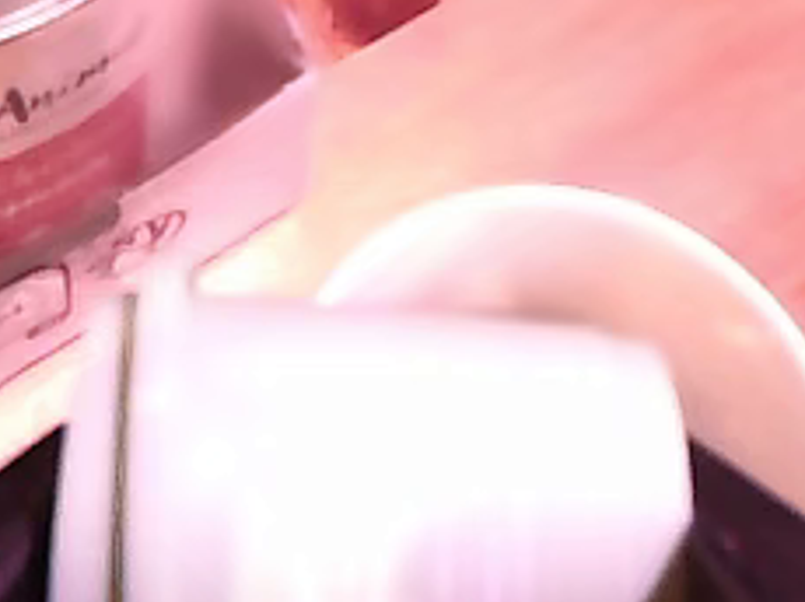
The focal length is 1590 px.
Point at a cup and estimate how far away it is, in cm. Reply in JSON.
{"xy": [320, 505], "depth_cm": 9.8}
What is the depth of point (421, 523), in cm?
9.8
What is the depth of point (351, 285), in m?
0.231
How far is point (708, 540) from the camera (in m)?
0.105
